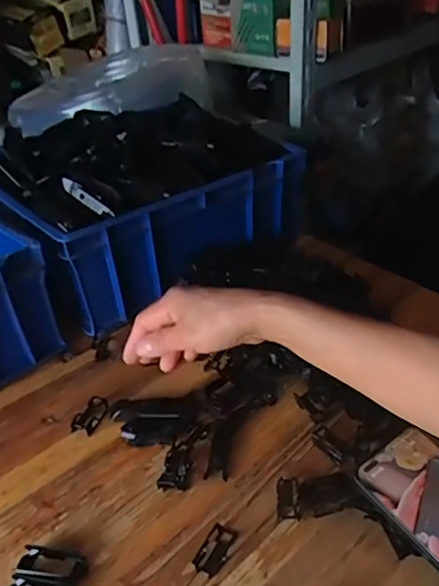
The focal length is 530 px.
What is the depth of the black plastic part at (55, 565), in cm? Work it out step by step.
Opposite edges: (18, 560), (87, 570)
Physical span ≈ 5.1 cm
Apparent span = √((87 - 18)² + (570 - 560)²) = 70 px
Depth = focal length × physical span / apparent span = 530 × 5.1 / 70 = 38.6 cm
